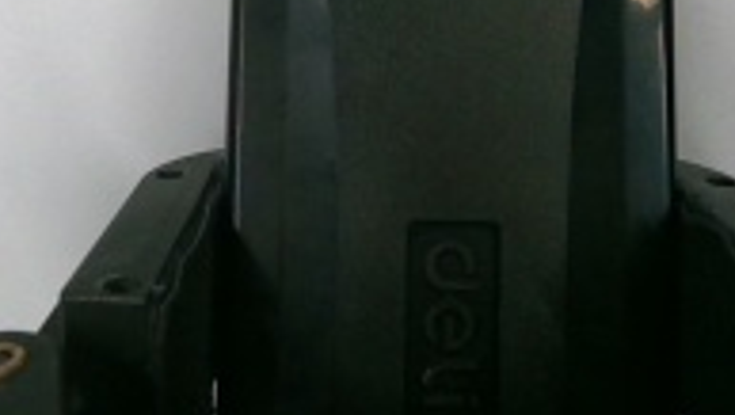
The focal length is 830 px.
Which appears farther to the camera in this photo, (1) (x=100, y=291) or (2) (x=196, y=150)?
(2) (x=196, y=150)

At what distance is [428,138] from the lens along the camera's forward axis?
8.1 cm

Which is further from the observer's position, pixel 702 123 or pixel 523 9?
pixel 702 123

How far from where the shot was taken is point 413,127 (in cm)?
8.1

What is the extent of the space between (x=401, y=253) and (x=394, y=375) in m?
0.011

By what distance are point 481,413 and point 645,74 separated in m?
0.037

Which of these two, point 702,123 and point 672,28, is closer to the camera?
point 672,28

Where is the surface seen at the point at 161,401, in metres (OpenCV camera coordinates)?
(-0.016, 0.015, 0.066)

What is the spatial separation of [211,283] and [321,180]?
1.4 cm

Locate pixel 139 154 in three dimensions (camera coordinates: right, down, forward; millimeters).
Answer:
(-32, -7, 114)

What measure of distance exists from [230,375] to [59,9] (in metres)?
0.062

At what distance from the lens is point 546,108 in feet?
0.267

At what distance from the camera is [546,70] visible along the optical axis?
8.2cm

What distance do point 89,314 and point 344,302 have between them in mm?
25

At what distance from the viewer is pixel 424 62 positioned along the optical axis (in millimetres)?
81

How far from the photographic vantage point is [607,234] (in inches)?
3.18

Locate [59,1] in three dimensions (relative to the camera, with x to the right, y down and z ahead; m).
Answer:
(-0.043, -0.029, 0.113)

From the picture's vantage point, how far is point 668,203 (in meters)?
0.082

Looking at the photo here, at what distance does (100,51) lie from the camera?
11.4 centimetres

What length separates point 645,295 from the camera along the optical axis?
3.17 inches
